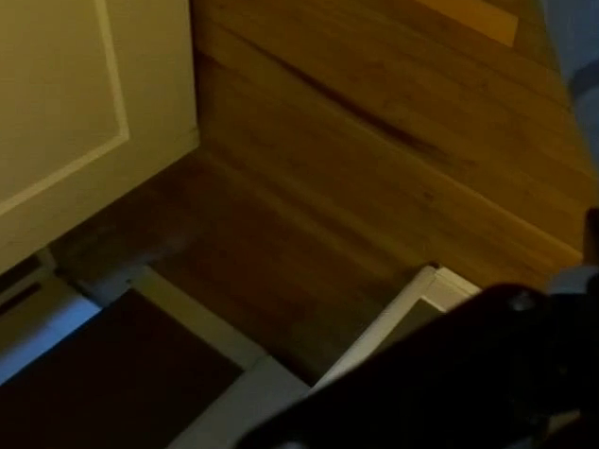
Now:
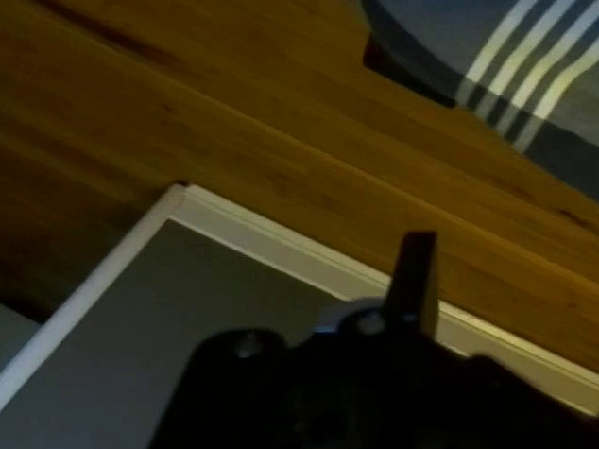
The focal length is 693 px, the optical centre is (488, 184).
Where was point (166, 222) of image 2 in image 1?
[418, 301]
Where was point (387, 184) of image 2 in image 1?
out of view
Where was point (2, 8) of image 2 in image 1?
[304, 105]
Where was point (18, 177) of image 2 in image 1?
[297, 247]
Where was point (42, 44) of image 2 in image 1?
[330, 135]
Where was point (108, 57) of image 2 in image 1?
[382, 147]
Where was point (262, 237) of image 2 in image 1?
hidden
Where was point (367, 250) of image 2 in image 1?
out of view
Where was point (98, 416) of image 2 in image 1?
out of view
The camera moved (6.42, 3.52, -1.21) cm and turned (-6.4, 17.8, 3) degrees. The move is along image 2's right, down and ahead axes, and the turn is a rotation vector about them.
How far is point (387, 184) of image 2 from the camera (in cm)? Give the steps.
Same point in image 1: out of view, so can't triangulate
Depth ≈ 146.8 cm
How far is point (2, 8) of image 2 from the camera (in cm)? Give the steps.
Same point in image 1: (304, 105)
Lens distortion: small
With the camera's turn undone = (304, 105) rotated by (6.4, -17.8, -3) degrees = (29, 24)
Shift in x = 29 − 2 = 27 px
Pixels from centre = 29 − 488 = -459 px
Depth = (focal length × move right − pixels from centre × move ahead) / shift = (693 × 6.42 − (-459) × (-1.21)) / 27 = (4449.06 − 555.39) / 27 = 3893.67 / 27 = 144.2 cm
